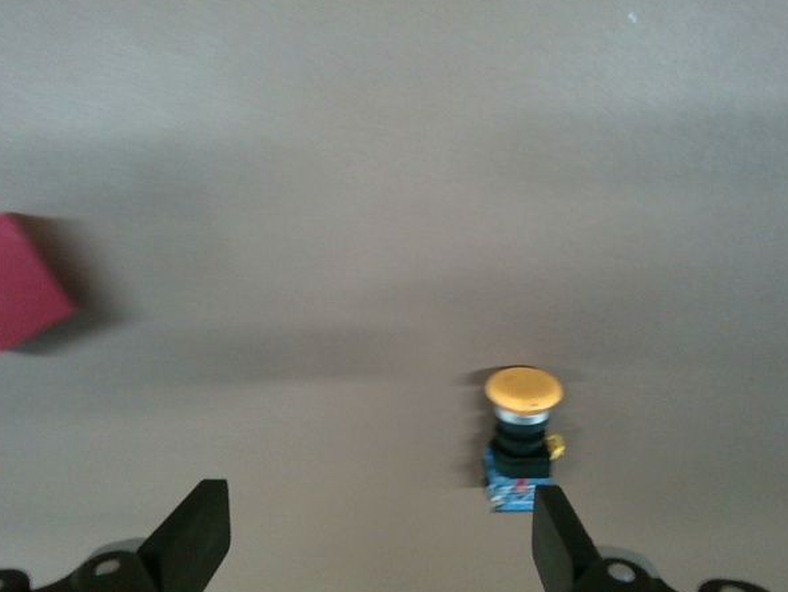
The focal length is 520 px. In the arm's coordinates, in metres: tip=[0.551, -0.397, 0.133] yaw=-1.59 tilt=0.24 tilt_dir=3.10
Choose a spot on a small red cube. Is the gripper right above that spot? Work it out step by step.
Small red cube: pixel (26, 301)
Spot straight below the gripper: (396, 350)
Error right in the image: about -0.179 m
Error up in the image: about 0.042 m
Image right, in the arm's axes = (cos(yaw), sin(yaw)) = (cos(-1.59), sin(-1.59)) = (-0.019, -1.000)
Image up, in the arm's axes = (-sin(yaw), cos(yaw)) = (1.000, -0.019)
Move = error right * image right + error up * image up = -0.179 * (-0.019, -1.000) + 0.042 * (1.000, -0.019) = (0.045, 0.178) m
Target = tip + move = (0.551, -0.397) + (0.045, 0.178) = (0.596, -0.219) m
Length of the move = sqrt(0.045^2 + 0.178^2) = 0.184 m
Lined up (within 0.02 m)? 0.184 >= 0.02, so no
